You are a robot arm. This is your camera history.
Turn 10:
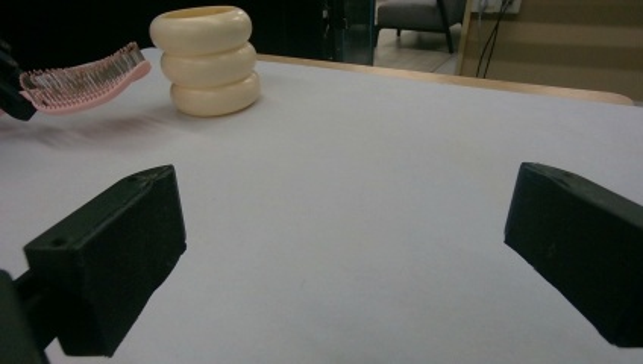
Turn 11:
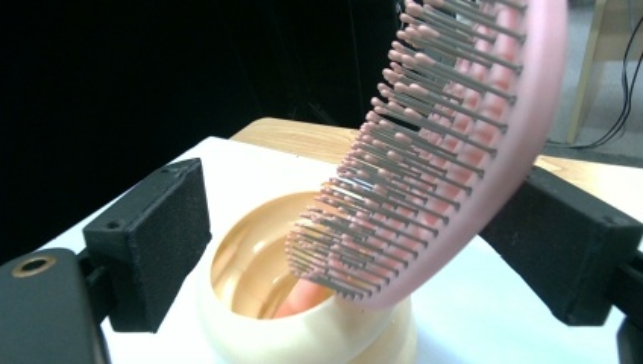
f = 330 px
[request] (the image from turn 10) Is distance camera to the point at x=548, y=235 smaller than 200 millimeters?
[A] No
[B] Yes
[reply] B
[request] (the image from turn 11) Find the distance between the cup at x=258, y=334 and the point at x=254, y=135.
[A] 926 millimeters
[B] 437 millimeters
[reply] B
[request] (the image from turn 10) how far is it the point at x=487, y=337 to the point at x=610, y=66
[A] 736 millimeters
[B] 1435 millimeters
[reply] B
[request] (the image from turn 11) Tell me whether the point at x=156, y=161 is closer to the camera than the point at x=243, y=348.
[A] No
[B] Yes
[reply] A
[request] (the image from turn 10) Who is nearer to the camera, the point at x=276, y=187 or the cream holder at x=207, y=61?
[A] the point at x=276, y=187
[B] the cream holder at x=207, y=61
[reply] A
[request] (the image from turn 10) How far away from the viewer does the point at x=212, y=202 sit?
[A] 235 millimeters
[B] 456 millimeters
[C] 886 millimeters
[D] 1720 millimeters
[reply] A
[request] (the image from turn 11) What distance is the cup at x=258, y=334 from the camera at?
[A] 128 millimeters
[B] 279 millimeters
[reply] A
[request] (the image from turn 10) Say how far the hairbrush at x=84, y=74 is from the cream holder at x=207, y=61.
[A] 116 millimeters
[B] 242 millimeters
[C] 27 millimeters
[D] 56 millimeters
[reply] A
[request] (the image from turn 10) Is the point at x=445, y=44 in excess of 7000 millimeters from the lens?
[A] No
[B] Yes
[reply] A
